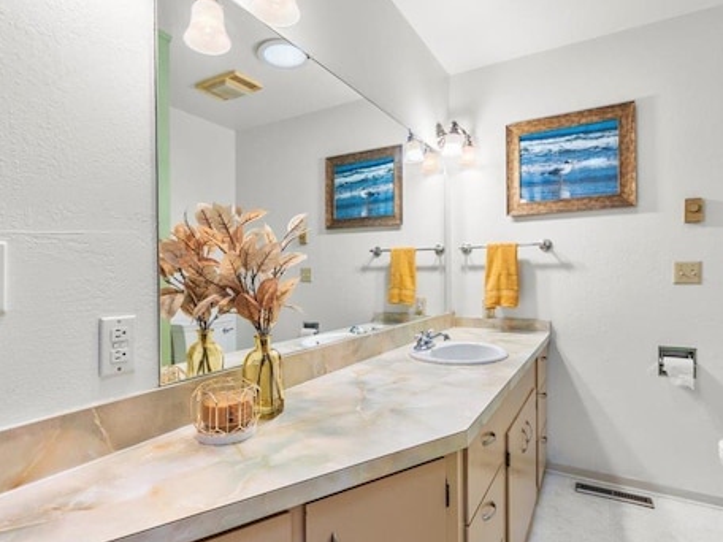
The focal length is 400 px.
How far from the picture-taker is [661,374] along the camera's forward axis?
2.01 meters

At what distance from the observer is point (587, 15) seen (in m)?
1.98

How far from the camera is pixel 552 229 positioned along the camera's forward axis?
2.25 metres

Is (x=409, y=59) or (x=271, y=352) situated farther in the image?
(x=409, y=59)

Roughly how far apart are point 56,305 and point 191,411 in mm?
371

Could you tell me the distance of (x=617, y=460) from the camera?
2.11 meters

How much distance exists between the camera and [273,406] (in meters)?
1.01

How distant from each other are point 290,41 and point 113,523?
1.32 m

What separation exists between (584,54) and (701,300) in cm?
143

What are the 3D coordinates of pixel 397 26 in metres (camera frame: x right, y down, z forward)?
(0.18, -1.20, 1.96)

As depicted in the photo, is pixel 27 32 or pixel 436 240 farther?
pixel 436 240

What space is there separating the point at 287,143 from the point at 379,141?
2.11 ft

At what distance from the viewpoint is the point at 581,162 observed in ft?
7.09

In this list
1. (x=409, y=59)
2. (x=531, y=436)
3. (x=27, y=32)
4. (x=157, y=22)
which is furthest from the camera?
(x=409, y=59)

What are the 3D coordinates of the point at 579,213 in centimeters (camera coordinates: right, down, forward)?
(120, -32, 218)

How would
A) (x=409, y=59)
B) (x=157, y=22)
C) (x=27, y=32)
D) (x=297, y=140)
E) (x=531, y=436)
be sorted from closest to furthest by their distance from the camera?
(x=27, y=32) < (x=157, y=22) < (x=297, y=140) < (x=531, y=436) < (x=409, y=59)

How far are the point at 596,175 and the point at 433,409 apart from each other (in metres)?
1.76

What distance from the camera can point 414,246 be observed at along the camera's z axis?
217cm

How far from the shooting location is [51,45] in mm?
743

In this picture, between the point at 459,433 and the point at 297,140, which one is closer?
the point at 459,433

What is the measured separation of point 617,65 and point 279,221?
6.73 ft

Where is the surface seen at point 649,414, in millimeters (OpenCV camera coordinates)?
(1496, 744, 2046)

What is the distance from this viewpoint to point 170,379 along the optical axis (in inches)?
36.8
